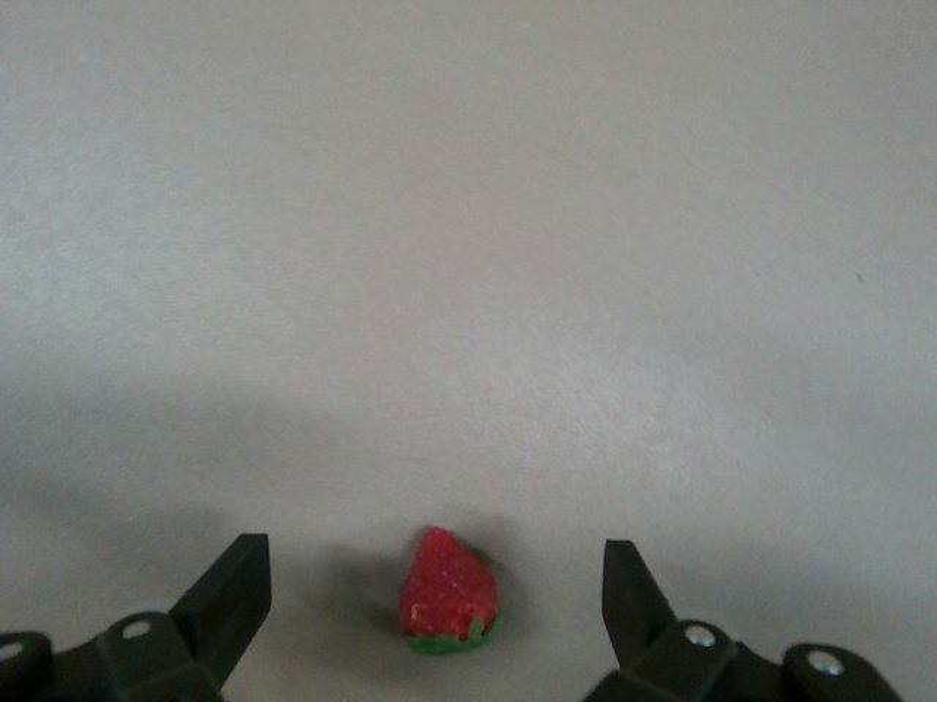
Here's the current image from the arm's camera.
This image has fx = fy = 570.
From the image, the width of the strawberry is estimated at 29mm.
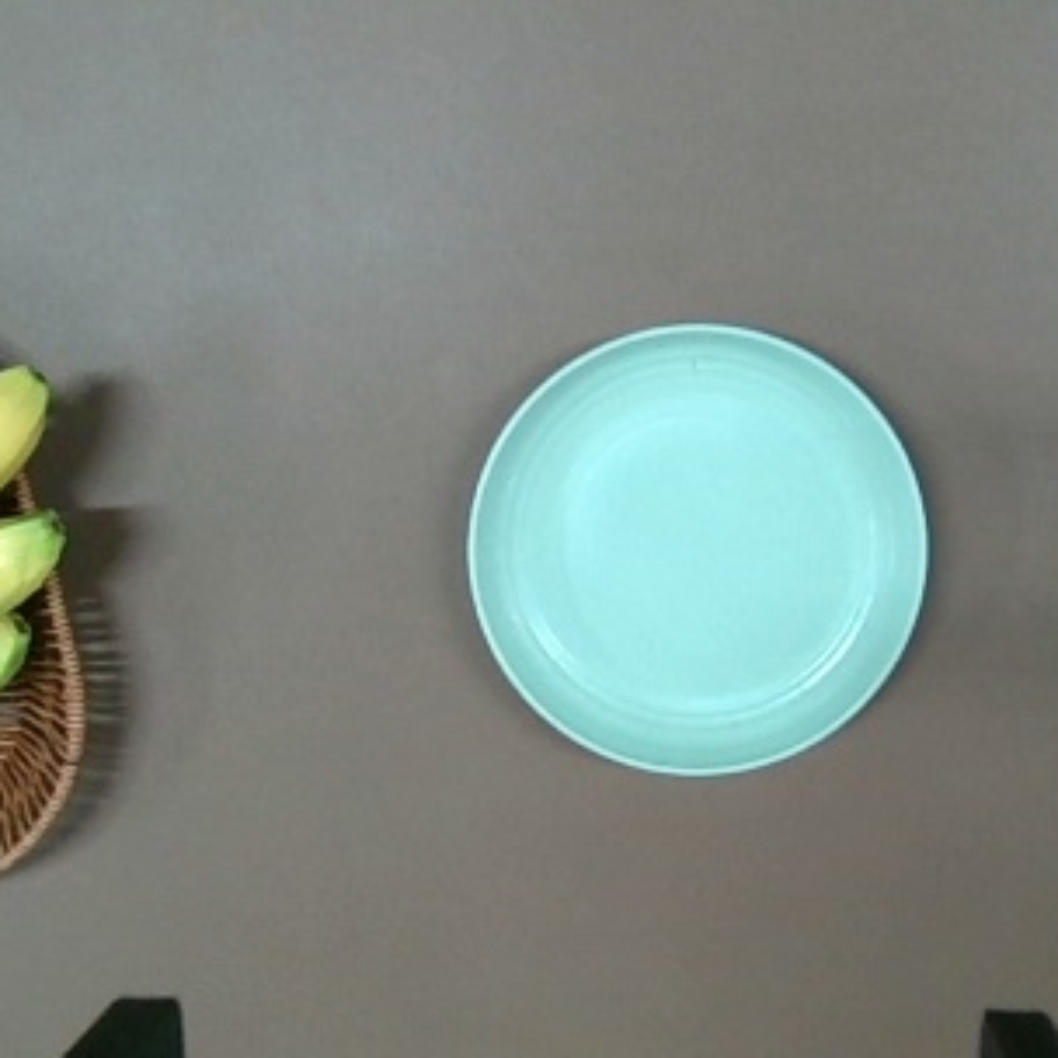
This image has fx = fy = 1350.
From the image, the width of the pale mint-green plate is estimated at 196mm.
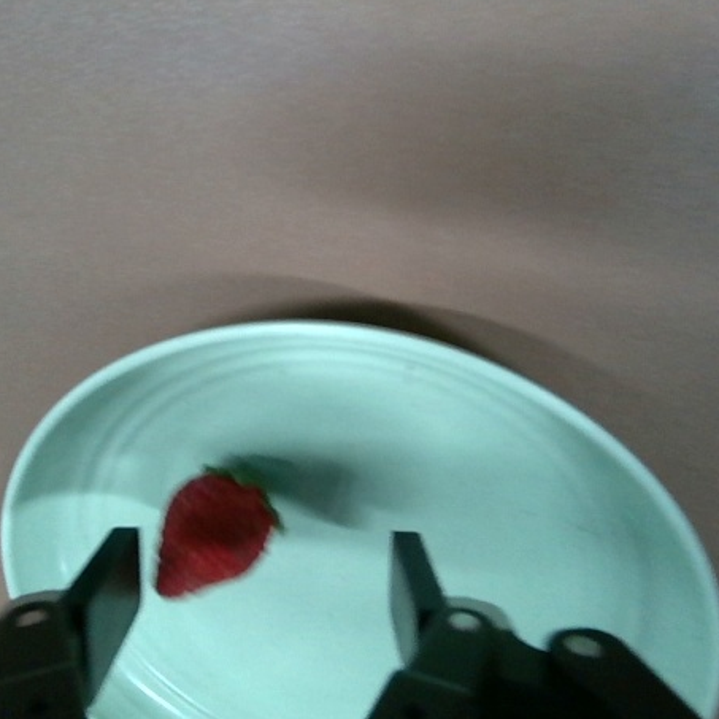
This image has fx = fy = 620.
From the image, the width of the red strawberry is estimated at 25mm.
